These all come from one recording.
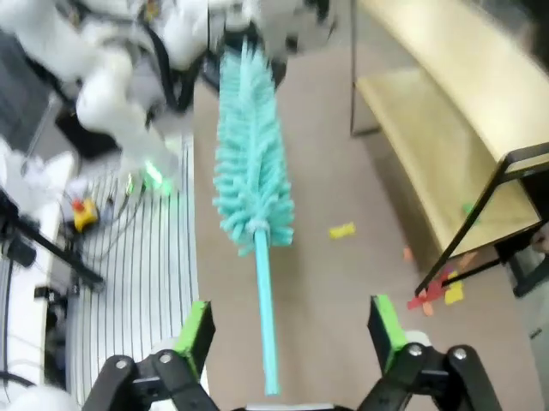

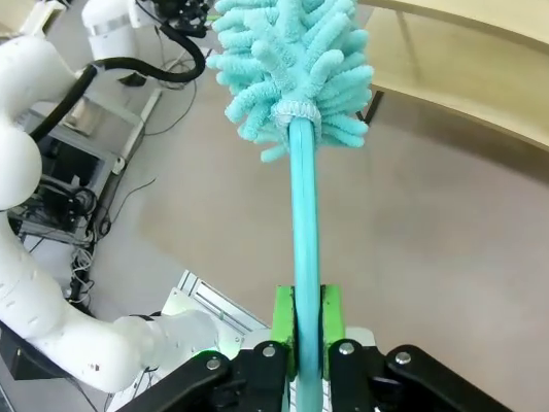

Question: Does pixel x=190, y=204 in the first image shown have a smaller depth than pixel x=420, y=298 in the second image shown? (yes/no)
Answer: No

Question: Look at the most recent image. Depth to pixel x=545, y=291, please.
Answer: About 45 cm

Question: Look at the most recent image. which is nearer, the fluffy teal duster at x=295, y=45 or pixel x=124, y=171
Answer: The fluffy teal duster at x=295, y=45

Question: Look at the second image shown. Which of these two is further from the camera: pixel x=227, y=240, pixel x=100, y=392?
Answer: Pixel x=100, y=392

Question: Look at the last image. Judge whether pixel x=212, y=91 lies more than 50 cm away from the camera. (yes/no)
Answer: Yes

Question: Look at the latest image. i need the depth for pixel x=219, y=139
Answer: About 77 cm

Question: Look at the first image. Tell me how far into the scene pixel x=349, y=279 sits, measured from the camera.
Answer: About 54 cm

